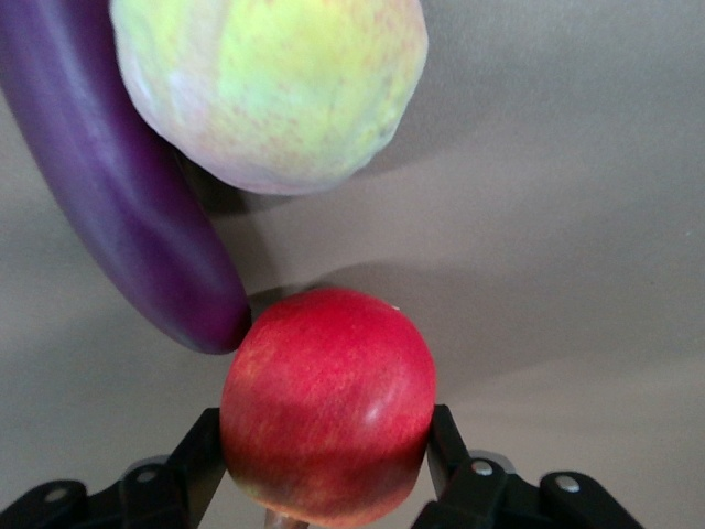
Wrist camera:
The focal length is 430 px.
Estimate the camera's range to the round red fruit at pixel (x=328, y=402).
A) 120 millimeters
B) 258 millimeters
=> A
ok so point (x=234, y=130) and point (x=391, y=192), which one is further away from the camera in this shot
A) point (x=234, y=130)
B) point (x=391, y=192)
=> B
Depth reading at point (x=684, y=50)?
A) 79 millimeters
B) 153 millimeters
=> B
Is the distance from the camera to point (x=350, y=476) greater than the distance to point (x=570, y=67)?
A) Yes
B) No
=> B
